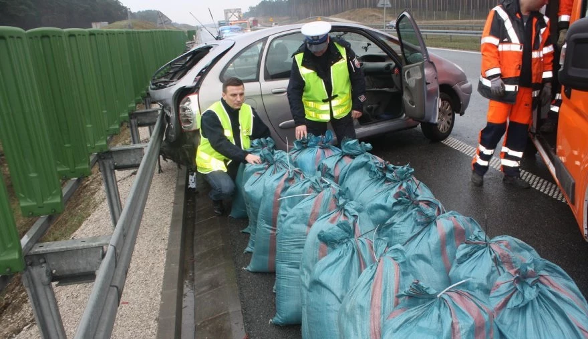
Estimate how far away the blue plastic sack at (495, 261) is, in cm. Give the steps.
Edges: (452, 283), (516, 238)
Actual size ≈ 33.0 cm
Size in pixels = sqrt((516 - 452)^2 + (283 - 238)^2) = 78 px
Focal length ≈ 480 px
Distance = focal length * actual size / size in pixels = 480 * 33.0 / 78 = 203.1 cm
